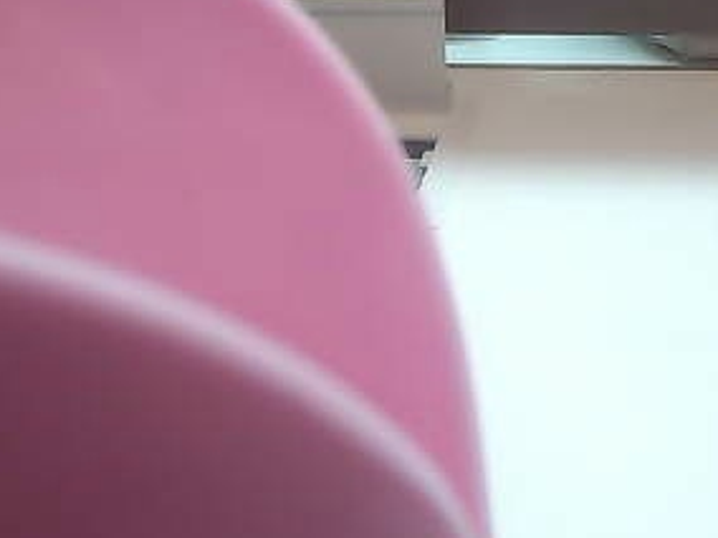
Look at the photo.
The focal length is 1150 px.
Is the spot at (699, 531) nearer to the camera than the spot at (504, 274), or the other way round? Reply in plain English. Should be the spot at (699, 531).
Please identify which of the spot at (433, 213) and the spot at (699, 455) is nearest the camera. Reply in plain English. Going with the spot at (699, 455).
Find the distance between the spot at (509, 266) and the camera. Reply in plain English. 0.432 m.
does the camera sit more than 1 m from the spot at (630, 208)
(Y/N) N
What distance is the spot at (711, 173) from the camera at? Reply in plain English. It's roughly 0.480 m from the lens.
